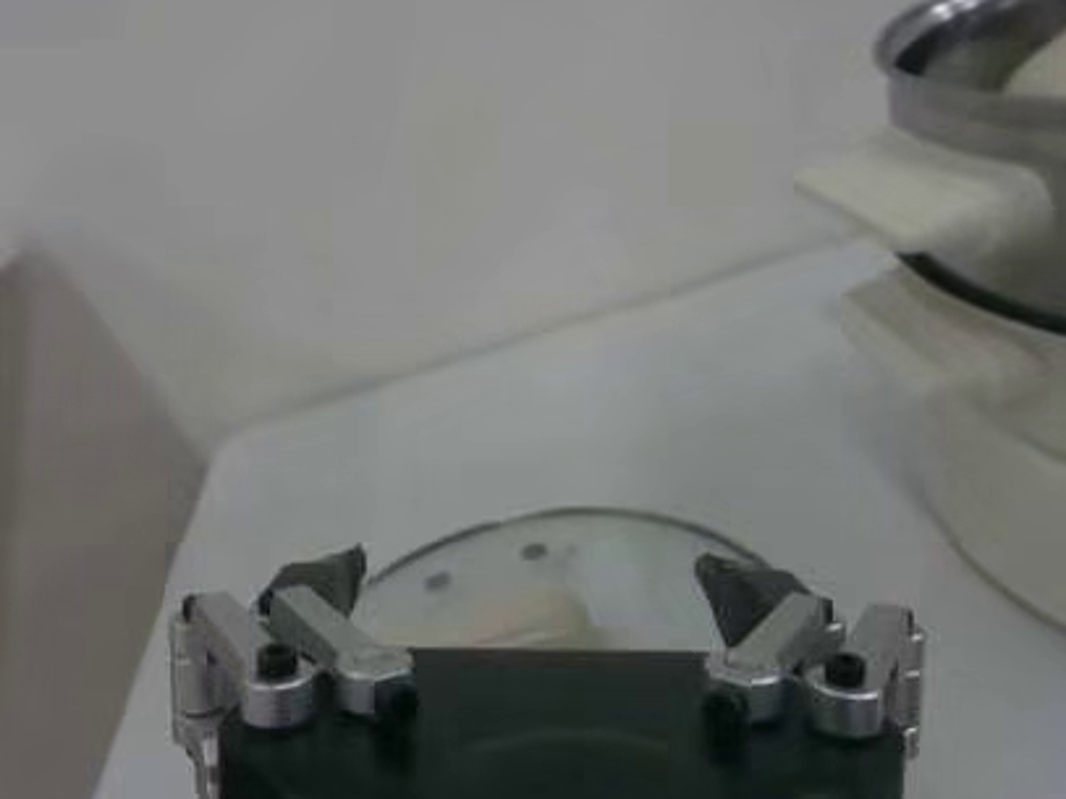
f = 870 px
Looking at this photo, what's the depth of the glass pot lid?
17.4 inches
